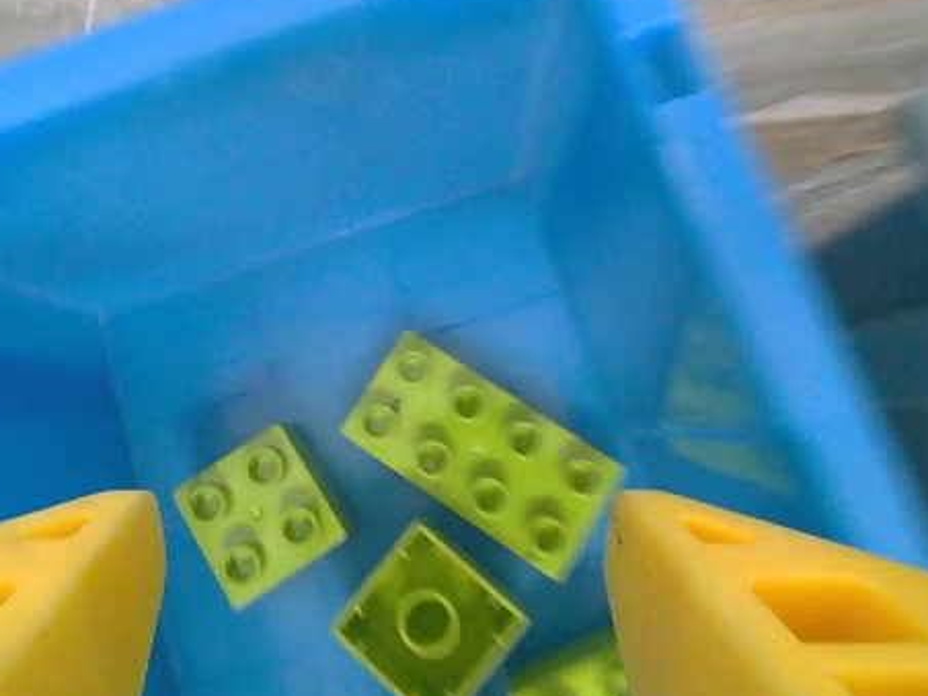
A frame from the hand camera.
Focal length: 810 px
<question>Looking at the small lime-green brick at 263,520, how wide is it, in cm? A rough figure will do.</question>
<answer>3 cm</answer>
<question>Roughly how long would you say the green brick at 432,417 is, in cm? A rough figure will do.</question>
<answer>6 cm</answer>
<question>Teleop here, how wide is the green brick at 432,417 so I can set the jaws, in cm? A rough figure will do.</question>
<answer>3 cm</answer>
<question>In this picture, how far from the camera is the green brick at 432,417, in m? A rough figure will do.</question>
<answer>0.20 m</answer>
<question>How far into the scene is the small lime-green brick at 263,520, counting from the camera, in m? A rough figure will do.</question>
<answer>0.19 m</answer>
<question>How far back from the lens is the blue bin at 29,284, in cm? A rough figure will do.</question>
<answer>19 cm</answer>
